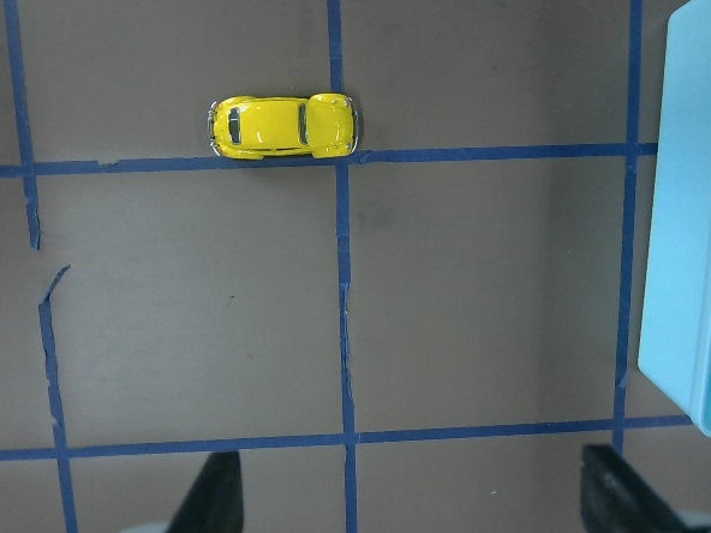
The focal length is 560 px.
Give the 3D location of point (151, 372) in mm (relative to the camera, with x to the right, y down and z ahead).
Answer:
(-171, 89, 474)

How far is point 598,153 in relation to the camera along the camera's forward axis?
0.450 meters

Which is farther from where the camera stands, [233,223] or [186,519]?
[233,223]

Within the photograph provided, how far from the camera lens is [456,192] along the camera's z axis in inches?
17.83

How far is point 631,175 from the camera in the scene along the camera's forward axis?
0.454 metres

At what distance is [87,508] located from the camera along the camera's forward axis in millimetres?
494

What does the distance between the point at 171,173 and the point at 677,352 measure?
0.412m

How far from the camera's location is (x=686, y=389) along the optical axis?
401mm

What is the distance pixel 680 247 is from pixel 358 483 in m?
0.327

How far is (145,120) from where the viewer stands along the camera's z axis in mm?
437

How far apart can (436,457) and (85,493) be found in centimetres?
30.7

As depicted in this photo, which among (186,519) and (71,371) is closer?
(186,519)

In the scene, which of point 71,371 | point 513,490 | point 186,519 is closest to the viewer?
point 186,519

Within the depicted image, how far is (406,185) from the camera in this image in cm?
45.1

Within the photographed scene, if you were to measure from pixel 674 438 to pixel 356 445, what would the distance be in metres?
0.286

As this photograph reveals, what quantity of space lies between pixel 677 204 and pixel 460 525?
0.330 m

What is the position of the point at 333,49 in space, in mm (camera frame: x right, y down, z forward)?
(-17, -168, 431)

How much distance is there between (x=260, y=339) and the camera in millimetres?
471

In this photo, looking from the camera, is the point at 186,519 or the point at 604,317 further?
the point at 604,317

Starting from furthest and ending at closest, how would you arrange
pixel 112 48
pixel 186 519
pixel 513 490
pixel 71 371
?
pixel 513 490, pixel 71 371, pixel 112 48, pixel 186 519

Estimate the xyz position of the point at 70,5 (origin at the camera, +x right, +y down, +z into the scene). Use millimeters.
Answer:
(-215, -197, 421)

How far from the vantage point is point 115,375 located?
1.553ft

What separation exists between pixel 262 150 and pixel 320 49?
9.3 centimetres
